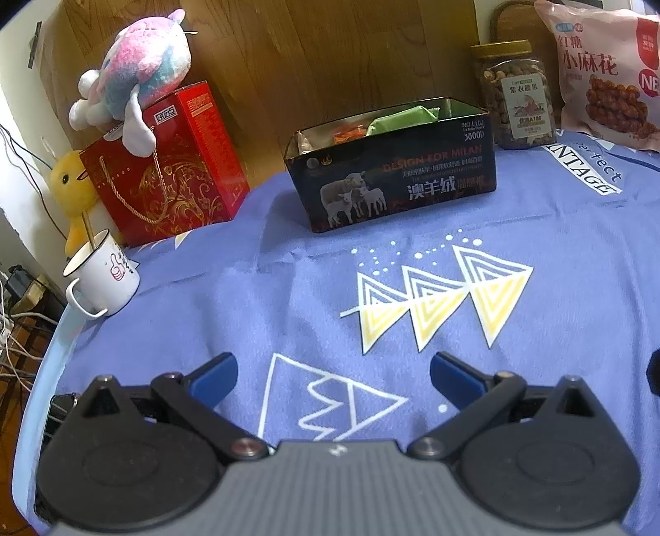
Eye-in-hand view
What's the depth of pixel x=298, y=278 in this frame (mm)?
261 mm
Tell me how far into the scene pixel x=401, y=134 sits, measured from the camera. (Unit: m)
0.244 m
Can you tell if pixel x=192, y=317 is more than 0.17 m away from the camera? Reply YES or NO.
YES
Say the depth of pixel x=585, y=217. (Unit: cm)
21.0 cm
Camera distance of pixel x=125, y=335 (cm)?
28.5 cm
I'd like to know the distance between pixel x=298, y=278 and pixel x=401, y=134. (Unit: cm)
15.7 cm
